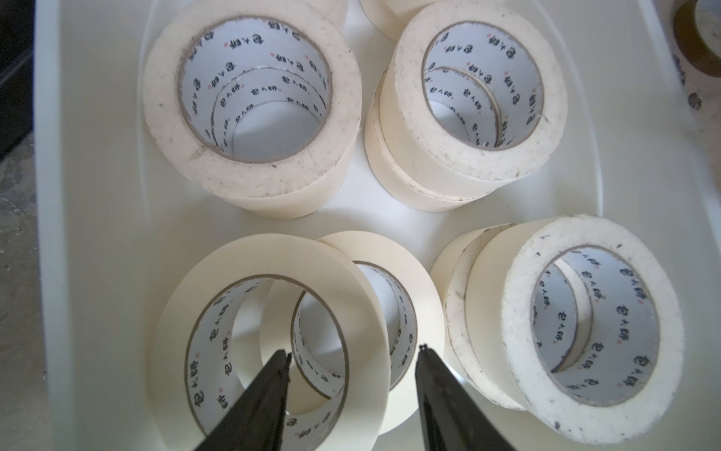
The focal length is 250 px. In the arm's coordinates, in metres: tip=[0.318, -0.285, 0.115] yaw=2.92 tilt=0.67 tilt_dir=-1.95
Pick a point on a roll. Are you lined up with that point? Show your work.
Roll: pixel (241, 58)
Where the gripper would land if lowered vertically: (353, 349)
Offset right in the picture ≈ -0.070 m
Offset up in the picture ≈ 0.159 m
Picture right, in the arm's axes = (cos(yaw), sin(yaw)) = (cos(2.92), sin(2.92)) = (-0.976, 0.220)
Picture up, in the arm's axes = (-sin(yaw), cos(yaw)) = (-0.220, -0.976)
Move = offset right × picture right + offset up × picture up = -0.070 × (-0.976, 0.220) + 0.159 × (-0.220, -0.976) = (0.033, -0.171) m
Goal = tip + move = (0.318, -0.285) + (0.033, -0.171) = (0.351, -0.456) m
Distance to move = √(0.033² + (-0.171)²) = 0.174 m
Lined up (within 0.02 m)? 0.174 ≥ 0.02, so no
